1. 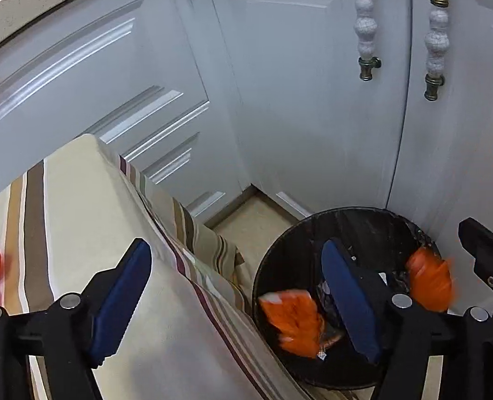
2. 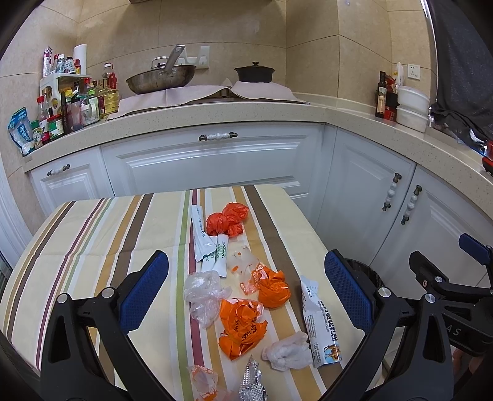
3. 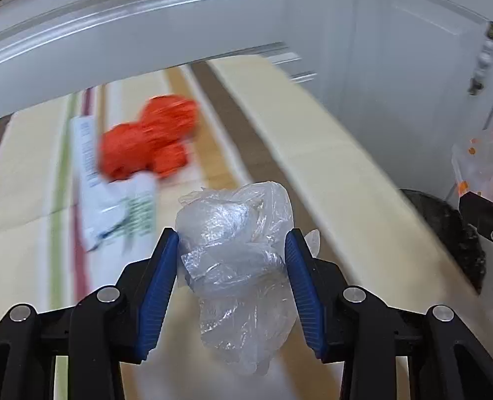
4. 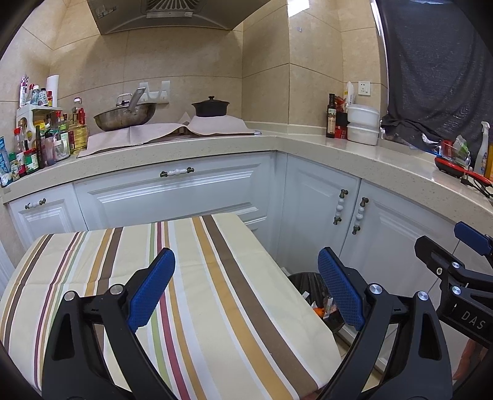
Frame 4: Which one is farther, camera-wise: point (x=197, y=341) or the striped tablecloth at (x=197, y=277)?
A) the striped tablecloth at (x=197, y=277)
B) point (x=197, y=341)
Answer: A
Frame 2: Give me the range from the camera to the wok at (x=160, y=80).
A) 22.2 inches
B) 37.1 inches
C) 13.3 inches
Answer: A
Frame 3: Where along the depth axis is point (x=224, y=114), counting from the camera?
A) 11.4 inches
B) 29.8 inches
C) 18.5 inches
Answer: A
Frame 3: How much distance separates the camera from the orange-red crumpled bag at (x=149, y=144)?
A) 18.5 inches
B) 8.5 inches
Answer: B
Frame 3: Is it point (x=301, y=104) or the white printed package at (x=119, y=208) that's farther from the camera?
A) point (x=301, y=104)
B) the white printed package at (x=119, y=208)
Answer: A
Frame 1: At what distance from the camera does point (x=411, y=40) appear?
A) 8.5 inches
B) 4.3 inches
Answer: A
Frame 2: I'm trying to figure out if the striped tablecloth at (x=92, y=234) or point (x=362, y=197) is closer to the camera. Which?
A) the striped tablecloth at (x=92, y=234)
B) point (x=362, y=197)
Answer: A
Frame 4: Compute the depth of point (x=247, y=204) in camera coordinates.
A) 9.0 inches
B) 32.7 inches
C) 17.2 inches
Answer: B
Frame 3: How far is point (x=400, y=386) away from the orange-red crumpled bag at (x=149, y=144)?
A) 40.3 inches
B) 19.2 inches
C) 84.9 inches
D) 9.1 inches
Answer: D
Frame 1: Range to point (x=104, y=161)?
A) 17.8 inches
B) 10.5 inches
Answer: B
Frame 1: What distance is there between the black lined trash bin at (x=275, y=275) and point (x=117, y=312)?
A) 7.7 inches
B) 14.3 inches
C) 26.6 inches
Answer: B
